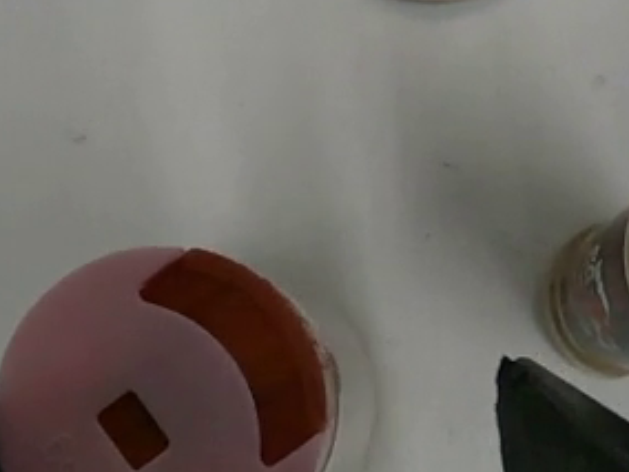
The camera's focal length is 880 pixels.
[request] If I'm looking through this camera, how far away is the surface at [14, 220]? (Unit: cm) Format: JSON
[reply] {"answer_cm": 23.7}
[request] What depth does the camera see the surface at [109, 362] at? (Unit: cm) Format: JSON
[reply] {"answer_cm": 10.7}
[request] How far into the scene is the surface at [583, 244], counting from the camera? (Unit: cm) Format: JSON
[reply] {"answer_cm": 20.3}
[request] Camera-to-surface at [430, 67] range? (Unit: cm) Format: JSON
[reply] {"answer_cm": 23.9}
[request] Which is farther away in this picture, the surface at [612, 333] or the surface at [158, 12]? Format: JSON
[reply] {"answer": "surface at [158, 12]"}
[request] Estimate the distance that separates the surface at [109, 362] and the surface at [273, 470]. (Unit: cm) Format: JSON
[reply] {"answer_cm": 2.4}
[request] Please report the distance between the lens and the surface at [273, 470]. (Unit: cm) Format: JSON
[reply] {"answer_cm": 10.4}
